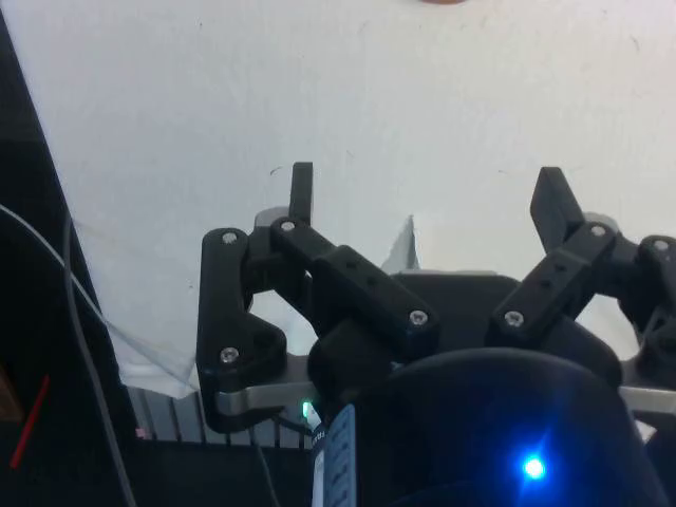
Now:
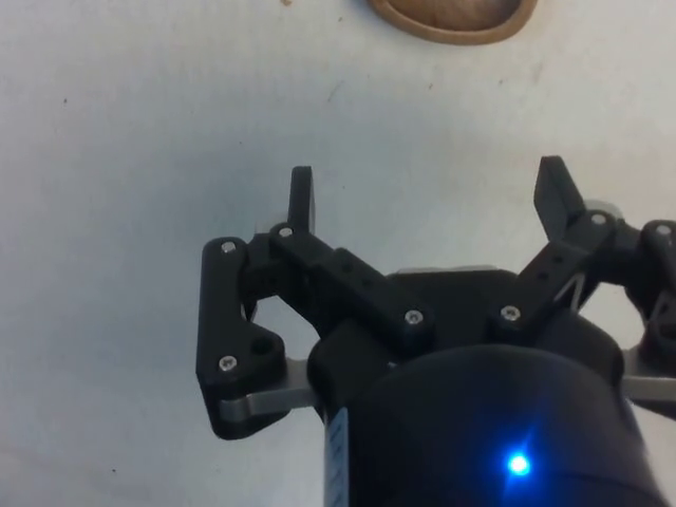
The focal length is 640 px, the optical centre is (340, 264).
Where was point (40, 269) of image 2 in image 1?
[167, 134]
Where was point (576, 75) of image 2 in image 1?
[507, 23]
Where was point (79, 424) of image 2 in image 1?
[174, 249]
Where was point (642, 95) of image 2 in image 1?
[546, 37]
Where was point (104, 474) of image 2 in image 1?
[185, 290]
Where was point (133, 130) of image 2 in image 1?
[240, 44]
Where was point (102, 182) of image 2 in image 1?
[216, 77]
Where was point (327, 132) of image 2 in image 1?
[358, 51]
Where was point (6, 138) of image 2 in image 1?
[161, 46]
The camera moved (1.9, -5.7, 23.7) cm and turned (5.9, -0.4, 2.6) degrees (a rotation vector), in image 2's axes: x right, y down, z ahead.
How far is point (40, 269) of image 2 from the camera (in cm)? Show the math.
Match in image 1: (167, 134)
Lens distortion: small
Corrected for the turn = (167, 134) rotated by (-5.9, 0.4, -2.6) degrees = (170, 209)
Shift in x = 170 − 40 = 130 px
Pixels from centre = 170 − 340 = -170 px
Depth = (focal length × move right − pixels from centre × move ahead) ÷ shift = (640 × 1.9 − (-170) × 23.7) ÷ 130 = (1216 − (-4029)) ÷ 130 = 5245 ÷ 130 = 40.3 cm
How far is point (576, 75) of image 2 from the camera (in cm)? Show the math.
Match in image 1: (507, 23)
Lens distortion: small
Corrected for the turn = (507, 23) rotated by (-5.9, 0.4, -2.6) degrees = (497, 88)
Shift in x = 497 − 576 = -79 px
Pixels from centre = 497 − 340 = 157 px
Depth = (focal length × move right − pixels from centre × move ahead) ÷ shift = (640 × 1.9 − 157 × 23.7) ÷ (-79) = (1216 − 3720.9) ÷ (-79) = -2504.9 ÷ (-79) = 31.7 cm
